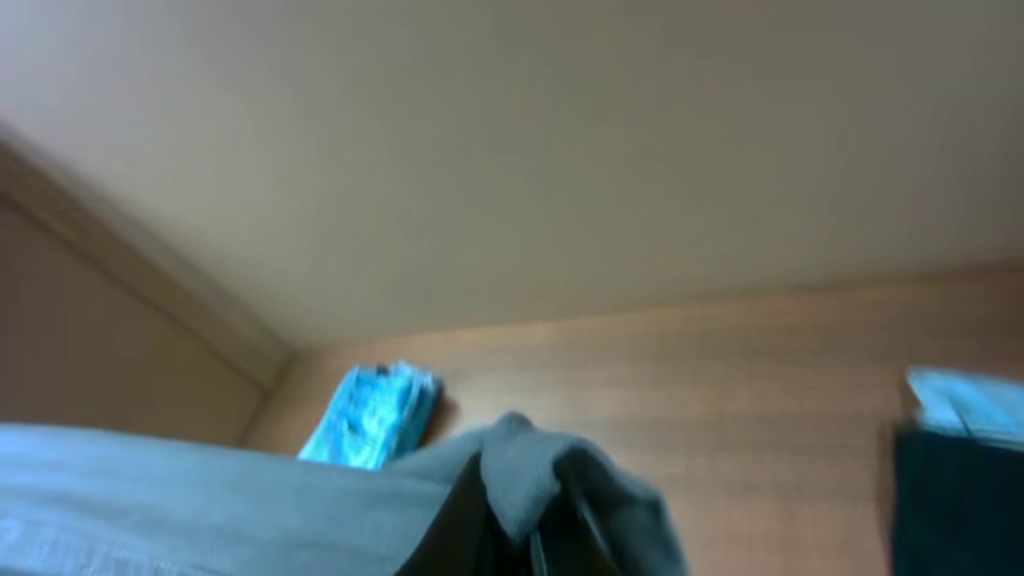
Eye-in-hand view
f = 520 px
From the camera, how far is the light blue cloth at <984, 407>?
0.508 metres.
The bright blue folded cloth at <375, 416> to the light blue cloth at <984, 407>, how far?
0.774 metres.
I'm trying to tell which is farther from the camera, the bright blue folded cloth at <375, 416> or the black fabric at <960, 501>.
The bright blue folded cloth.
